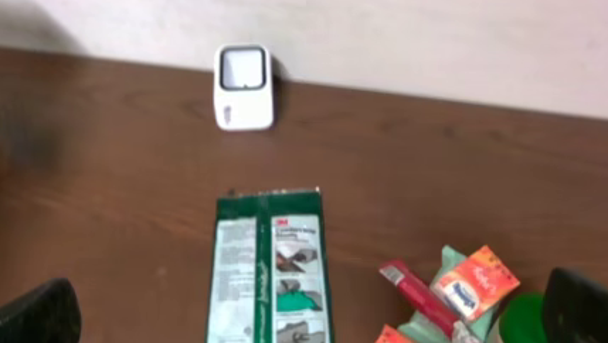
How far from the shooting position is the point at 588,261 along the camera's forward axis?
572 millimetres

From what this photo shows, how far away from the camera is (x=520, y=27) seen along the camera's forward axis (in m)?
0.663

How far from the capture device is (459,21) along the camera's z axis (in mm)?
675

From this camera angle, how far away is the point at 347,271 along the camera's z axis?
1.854 ft

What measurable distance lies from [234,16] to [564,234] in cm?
58.6

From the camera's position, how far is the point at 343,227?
2.000ft

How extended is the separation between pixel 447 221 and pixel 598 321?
556mm

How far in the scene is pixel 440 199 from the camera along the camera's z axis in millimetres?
642

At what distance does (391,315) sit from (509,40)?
17.45 inches

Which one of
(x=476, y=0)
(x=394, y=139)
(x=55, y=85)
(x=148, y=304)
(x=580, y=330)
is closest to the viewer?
(x=580, y=330)

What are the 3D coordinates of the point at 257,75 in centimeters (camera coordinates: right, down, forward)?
(-7.3, -15.0, 71.3)

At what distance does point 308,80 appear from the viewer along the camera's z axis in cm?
81.6

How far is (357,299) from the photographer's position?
21.28 inches

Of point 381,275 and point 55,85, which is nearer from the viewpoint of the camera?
point 381,275

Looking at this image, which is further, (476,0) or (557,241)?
(476,0)

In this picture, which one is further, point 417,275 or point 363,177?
point 363,177

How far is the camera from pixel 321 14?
0.715m

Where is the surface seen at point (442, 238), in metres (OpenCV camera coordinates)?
(0.179, 0.086, 0.597)

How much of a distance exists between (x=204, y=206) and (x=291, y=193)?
0.393 ft

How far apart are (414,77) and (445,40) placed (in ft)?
0.273

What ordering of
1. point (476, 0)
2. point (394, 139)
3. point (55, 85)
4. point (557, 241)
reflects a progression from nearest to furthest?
point (557, 241) → point (476, 0) → point (394, 139) → point (55, 85)

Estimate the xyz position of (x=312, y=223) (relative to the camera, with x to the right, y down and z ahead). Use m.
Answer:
(0.011, 0.067, 0.610)

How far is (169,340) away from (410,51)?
1.775ft
